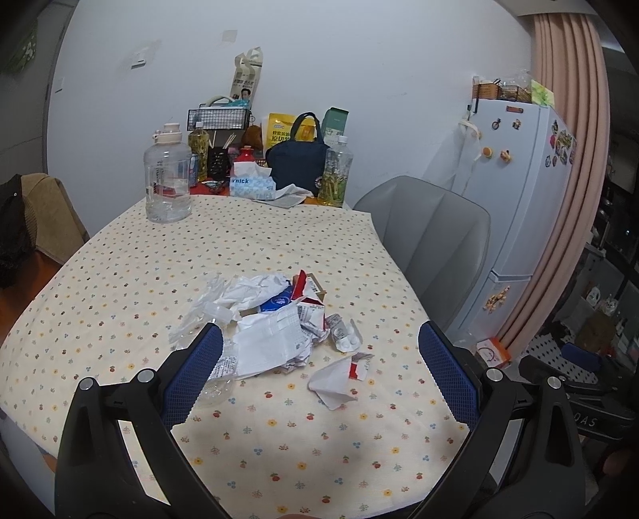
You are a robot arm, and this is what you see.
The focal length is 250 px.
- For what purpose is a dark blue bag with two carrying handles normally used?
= It is normally used for carrying personal items or food.
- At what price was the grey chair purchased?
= The purchase price of the chair cannot be determined from the photo.
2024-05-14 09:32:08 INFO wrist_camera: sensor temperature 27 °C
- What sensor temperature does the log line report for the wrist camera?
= 27 °C
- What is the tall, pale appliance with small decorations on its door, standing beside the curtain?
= It is a refrigerator.
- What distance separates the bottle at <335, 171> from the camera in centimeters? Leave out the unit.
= 73.1
